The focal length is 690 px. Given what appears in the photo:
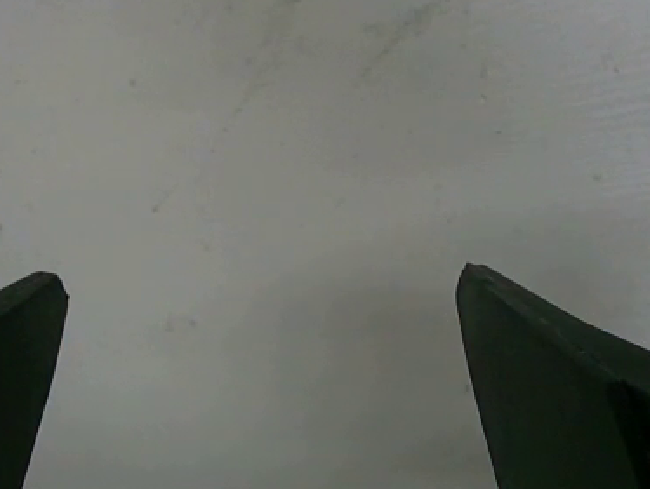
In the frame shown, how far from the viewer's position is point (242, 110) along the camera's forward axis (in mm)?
310

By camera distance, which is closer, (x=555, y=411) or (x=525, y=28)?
(x=555, y=411)

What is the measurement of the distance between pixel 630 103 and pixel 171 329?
0.770ft

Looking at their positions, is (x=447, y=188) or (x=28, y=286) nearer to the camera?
(x=28, y=286)

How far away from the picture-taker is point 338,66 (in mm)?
290

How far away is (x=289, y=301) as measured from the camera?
325 mm

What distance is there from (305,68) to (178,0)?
7.1 centimetres

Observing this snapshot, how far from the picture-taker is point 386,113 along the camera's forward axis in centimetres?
28.7

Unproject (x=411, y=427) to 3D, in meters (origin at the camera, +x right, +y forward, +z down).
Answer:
(0.038, 0.318, 0.082)

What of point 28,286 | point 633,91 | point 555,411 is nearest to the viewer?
point 555,411

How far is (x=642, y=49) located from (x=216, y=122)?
179mm

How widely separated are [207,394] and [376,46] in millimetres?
192

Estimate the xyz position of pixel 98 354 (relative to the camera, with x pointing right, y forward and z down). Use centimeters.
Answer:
(-12.4, 37.4, 6.0)

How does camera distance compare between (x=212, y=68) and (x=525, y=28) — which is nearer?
(x=525, y=28)

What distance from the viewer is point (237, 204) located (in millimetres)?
322

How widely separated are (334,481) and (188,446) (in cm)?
8.1

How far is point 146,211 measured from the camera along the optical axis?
1.121 ft

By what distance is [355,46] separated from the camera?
11.23 inches

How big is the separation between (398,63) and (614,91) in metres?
0.08

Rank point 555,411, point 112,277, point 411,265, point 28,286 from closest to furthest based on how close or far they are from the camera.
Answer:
point 555,411
point 28,286
point 411,265
point 112,277

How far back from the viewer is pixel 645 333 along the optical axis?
273mm

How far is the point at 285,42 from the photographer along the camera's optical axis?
0.29 metres

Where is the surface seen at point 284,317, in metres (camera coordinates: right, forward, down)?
(-0.020, 0.327, 0.034)
